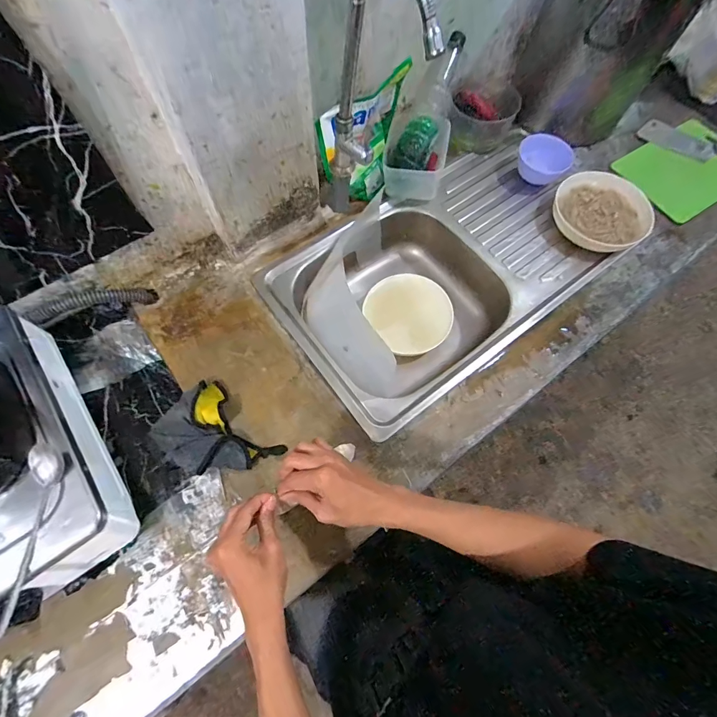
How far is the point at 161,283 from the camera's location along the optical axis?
703 mm

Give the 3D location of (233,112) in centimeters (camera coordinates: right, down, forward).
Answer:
(-16.4, -32.3, 49.4)

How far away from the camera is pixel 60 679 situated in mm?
482

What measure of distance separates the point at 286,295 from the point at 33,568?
1.655ft

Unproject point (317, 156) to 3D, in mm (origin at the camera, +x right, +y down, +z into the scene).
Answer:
(-71, -347, 645)

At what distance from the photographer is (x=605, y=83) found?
702 millimetres

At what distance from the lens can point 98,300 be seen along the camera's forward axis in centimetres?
66.0

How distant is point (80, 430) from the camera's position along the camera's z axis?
526mm

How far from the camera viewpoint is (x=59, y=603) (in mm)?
513

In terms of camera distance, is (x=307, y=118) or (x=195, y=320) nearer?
(x=307, y=118)

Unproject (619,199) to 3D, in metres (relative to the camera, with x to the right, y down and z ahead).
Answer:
(0.510, -0.310, 0.733)

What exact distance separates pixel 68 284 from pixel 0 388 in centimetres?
20.0

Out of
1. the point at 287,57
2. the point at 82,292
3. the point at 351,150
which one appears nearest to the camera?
the point at 287,57

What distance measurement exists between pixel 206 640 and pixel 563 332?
73.6 cm

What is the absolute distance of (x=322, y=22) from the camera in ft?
1.827

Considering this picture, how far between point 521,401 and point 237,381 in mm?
478

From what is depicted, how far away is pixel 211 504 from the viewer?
56.8 cm

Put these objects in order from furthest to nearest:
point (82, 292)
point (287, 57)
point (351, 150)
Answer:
point (82, 292), point (351, 150), point (287, 57)

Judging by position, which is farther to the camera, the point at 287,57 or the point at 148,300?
the point at 148,300

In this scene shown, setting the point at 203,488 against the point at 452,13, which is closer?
the point at 203,488

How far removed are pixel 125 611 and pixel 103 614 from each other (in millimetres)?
28

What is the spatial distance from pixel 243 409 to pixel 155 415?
143mm

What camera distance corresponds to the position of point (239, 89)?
18.71 inches
